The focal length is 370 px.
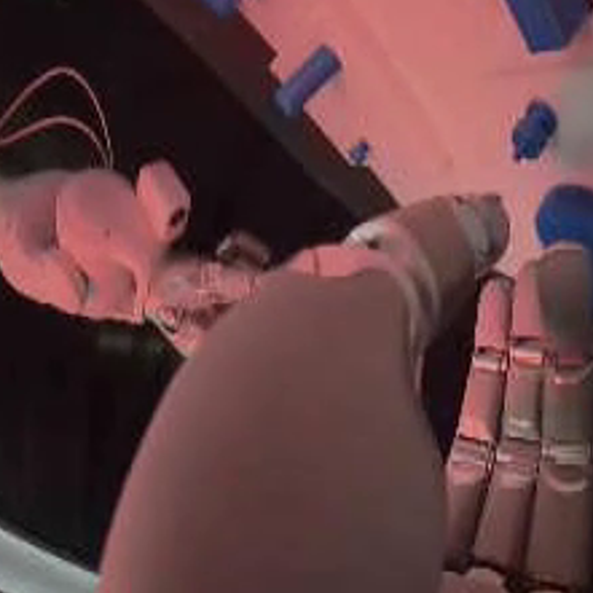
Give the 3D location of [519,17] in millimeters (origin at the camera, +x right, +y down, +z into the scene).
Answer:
(49, -56, 67)

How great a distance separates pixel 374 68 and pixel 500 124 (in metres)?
0.079

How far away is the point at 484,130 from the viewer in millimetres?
150

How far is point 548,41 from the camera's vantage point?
0.064m

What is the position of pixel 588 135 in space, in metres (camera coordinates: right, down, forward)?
(0.099, -0.051, 0.096)

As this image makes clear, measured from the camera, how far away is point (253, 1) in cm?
25.2

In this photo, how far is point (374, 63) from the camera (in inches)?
7.25

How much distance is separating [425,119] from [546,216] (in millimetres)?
81

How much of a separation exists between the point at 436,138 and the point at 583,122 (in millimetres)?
105

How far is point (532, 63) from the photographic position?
0.096 m

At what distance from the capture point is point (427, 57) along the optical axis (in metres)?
0.144

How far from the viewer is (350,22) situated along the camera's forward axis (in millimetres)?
172

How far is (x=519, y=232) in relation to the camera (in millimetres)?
193

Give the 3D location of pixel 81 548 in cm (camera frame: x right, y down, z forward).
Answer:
(-105.7, 86.9, 140.2)

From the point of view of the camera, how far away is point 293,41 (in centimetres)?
24.6

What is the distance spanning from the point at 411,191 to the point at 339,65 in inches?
4.98
